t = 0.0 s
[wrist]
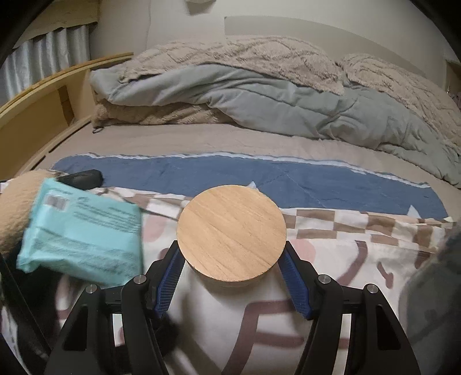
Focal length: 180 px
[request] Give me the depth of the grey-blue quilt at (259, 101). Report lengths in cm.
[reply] Estimated at 35.0cm.
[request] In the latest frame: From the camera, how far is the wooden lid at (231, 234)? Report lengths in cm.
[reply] Estimated at 10.1cm.
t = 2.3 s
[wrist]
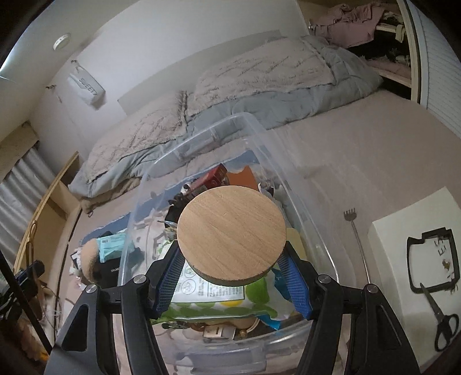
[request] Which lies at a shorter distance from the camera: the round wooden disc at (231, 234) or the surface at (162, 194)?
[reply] Pretty sure it's the round wooden disc at (231, 234).
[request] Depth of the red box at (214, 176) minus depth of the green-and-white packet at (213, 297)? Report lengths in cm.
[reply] Roughly 17.9cm.
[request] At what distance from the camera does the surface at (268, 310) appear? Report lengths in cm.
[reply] It's about 13.0cm away.
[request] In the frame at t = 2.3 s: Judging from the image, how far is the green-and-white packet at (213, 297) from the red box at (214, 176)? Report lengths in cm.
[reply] They're about 22.1cm apart.
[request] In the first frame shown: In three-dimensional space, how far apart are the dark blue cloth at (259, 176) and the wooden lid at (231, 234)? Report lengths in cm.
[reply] ~13.9cm
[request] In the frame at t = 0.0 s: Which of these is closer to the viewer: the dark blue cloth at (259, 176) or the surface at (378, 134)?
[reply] The dark blue cloth at (259, 176) is nearer the lens.
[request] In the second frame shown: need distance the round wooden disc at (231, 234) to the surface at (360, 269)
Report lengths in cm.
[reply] That's roughly 30.1cm.
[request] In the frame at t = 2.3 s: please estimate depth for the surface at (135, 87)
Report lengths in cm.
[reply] 84.8cm from the camera.
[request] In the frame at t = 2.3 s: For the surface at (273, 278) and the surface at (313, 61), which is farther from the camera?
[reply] The surface at (313, 61) lies farther out.
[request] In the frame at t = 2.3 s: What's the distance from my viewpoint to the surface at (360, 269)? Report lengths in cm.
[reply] 24.8cm, roughly.
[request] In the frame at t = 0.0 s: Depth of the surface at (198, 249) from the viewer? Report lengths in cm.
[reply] 9.6cm or so.
